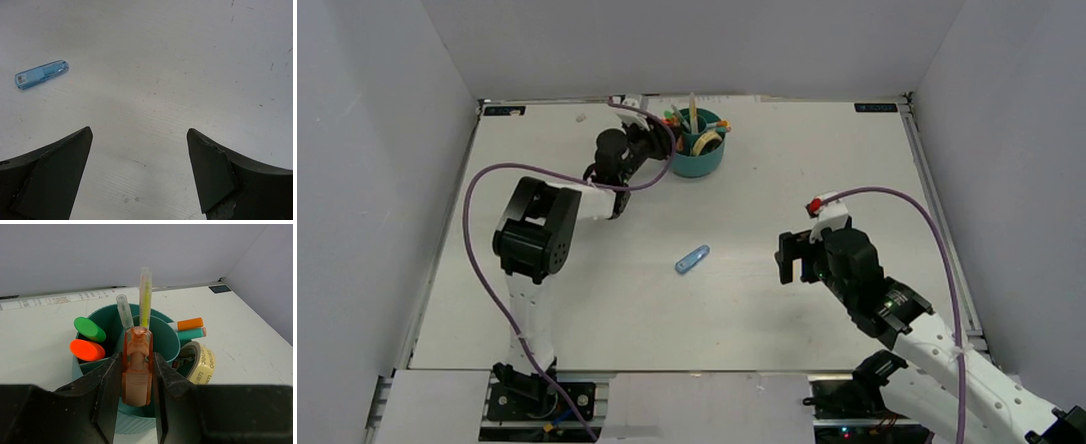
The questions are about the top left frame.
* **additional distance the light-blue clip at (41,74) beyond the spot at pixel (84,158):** 15 centimeters
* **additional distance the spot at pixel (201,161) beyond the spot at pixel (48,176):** 3 centimeters
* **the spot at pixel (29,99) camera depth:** 29 centimeters
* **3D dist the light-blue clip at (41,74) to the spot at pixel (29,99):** 5 centimeters
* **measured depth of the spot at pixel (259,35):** 30 centimeters
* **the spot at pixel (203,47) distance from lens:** 30 centimeters
